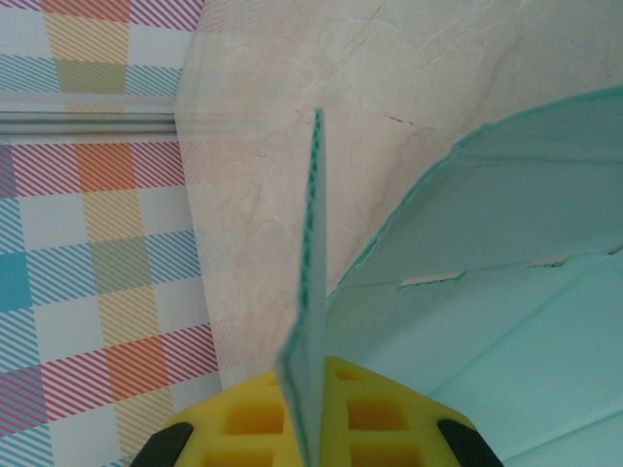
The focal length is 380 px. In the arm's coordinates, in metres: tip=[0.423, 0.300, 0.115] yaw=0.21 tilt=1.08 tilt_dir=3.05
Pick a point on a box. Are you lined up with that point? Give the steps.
Box: pixel (487, 282)
Where the gripper would land, going straight down: (548, 300)
Offset right in the picture ≈ -0.025 m
Offset up in the picture ≈ 0.000 m
Picture right, in the arm's axes = (cos(yaw), sin(yaw)) = (cos(0.21), sin(0.21)) = (0.978, 0.208)
Picture up, in the arm's axes = (-sin(yaw), cos(yaw)) = (-0.208, 0.978)
Move = offset right × picture right + offset up × picture up = -0.025 × (0.978, 0.208) + 0.000 × (-0.208, 0.978) = (-0.024, -0.005) m
New position = tip + move = (0.423, 0.300) + (-0.024, -0.005) = (0.399, 0.295) m
Length of the move = √((-0.024)² + (-0.005)²) = 0.025 m
Lined up (within 0.02 m)? 0.025 ≥ 0.02, so no
